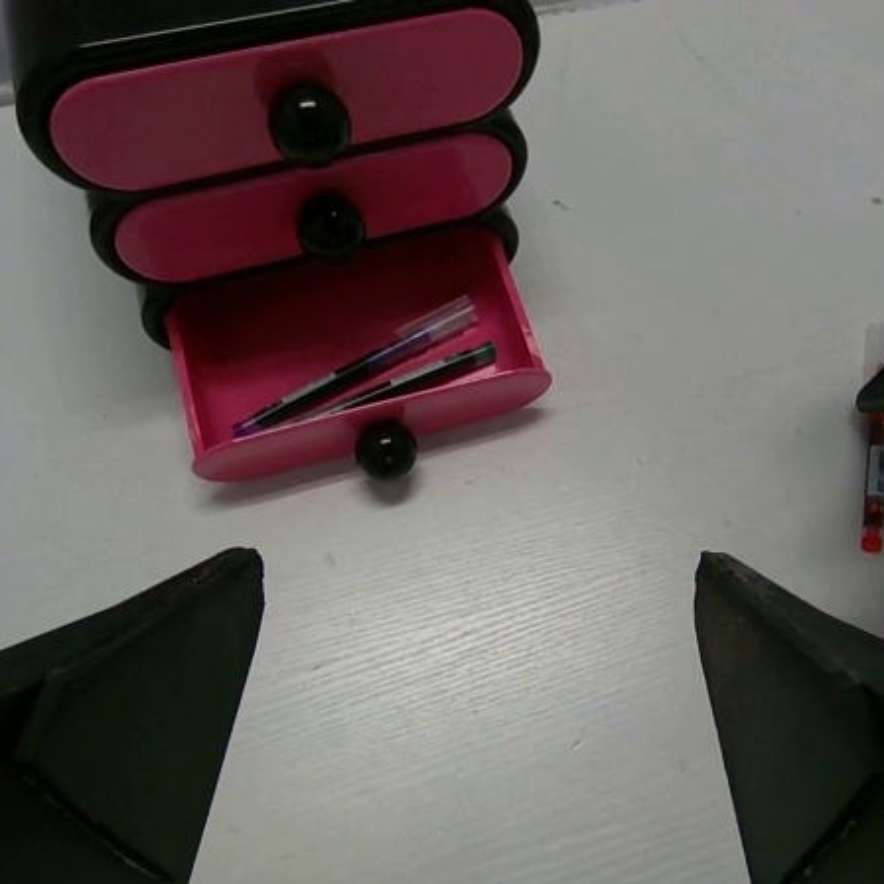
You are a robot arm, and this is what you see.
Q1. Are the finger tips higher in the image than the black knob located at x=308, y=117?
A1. No.

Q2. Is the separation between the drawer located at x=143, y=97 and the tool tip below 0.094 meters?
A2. No.

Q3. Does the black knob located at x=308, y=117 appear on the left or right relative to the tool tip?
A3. left

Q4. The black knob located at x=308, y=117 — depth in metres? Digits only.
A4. 0.281

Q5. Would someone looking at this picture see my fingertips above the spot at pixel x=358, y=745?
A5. Yes.

